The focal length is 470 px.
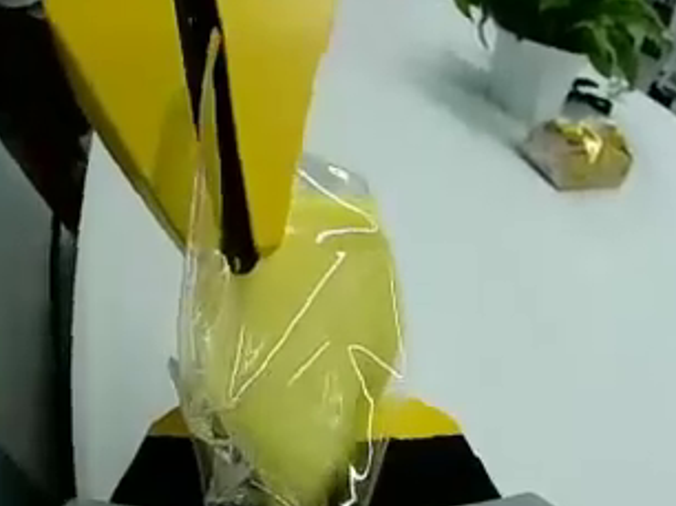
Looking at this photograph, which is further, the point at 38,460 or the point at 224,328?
the point at 38,460

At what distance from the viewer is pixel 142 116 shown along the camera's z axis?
0.06 metres

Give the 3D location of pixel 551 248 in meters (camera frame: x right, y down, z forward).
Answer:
(0.216, 0.001, 0.441)

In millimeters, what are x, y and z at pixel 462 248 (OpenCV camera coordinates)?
(117, -2, 427)

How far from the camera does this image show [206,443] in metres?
0.07

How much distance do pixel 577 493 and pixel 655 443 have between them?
0.09m

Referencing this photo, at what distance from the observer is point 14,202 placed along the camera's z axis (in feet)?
0.98

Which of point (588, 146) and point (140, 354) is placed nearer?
point (140, 354)

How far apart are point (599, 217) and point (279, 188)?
54.0 centimetres

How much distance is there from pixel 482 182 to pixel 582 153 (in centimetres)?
13.6

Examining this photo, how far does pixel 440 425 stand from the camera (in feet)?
0.28

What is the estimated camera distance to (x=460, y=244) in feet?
1.42

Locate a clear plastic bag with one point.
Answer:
(292, 350)

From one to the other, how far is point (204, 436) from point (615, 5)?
0.73 m

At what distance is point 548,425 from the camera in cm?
28.9

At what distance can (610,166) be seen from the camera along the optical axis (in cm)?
52.7

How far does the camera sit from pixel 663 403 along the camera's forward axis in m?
0.30

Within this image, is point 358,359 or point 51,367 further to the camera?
point 51,367
